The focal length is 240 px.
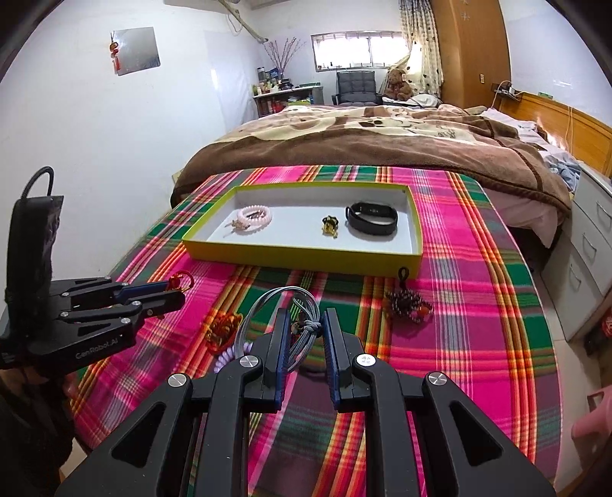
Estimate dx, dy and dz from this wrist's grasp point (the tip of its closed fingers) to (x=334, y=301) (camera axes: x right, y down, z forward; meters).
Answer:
(0.026, 0.005, 0.082)

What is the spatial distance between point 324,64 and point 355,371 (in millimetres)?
3204

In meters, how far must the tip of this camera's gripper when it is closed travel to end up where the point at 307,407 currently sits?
0.071

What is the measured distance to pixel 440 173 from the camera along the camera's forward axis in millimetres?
385

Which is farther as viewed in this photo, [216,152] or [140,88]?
[140,88]

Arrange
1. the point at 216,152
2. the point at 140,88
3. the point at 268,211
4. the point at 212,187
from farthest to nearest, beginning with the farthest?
the point at 140,88 > the point at 216,152 > the point at 212,187 > the point at 268,211

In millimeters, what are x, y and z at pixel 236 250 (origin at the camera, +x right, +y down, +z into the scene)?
(-74, -6, 251)

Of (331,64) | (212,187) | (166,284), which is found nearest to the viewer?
(166,284)

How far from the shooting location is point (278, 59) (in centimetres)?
216.6

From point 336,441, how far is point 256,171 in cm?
51.4

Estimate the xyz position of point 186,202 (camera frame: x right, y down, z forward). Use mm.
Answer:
(-241, -111, 433)

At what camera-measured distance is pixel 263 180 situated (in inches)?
17.97

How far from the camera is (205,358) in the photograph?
0.181m

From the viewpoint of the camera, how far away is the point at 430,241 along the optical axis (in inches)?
9.93

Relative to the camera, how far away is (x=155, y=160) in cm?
131.0

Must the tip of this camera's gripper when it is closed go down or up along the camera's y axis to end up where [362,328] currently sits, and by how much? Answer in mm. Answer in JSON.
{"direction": "down", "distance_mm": 23}

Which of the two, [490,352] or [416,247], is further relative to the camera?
[416,247]

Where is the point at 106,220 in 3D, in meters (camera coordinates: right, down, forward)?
(-1.200, -0.220, 1.038)

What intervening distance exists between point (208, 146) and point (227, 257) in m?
0.876

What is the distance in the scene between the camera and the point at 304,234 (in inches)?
11.42

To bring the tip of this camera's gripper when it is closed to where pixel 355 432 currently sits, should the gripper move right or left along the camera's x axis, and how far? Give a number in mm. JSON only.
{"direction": "right", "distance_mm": 33}

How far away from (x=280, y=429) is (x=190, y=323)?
13.9cm

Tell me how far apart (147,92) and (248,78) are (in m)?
1.429

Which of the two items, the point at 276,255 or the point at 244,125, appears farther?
the point at 244,125

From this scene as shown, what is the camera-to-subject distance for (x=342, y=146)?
0.746 metres

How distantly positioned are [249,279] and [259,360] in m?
0.175

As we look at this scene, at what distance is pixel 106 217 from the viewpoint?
1.034 metres
